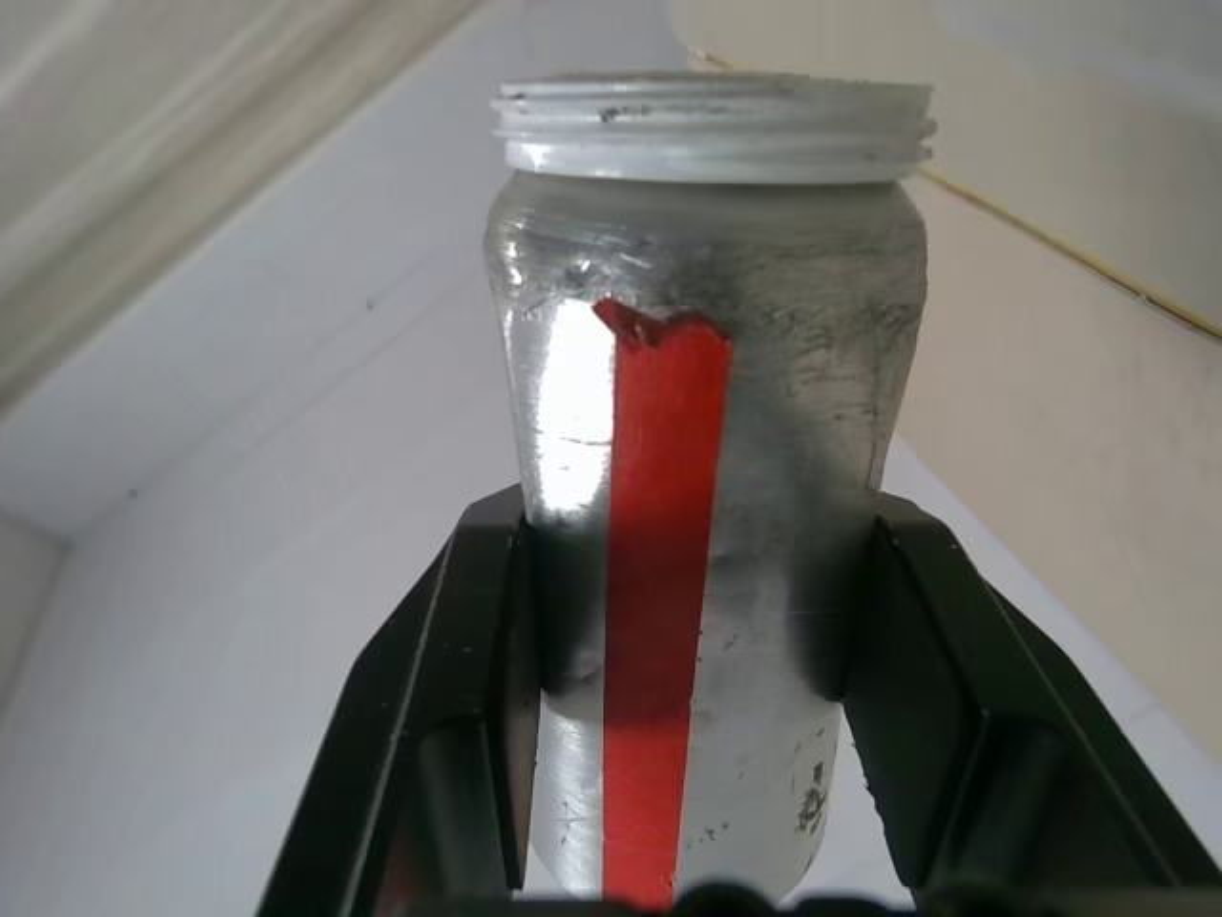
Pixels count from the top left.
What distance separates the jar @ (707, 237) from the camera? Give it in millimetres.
59
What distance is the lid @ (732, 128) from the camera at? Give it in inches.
2.3
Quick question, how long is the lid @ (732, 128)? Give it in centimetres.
3.6
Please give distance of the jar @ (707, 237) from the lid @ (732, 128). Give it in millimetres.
8
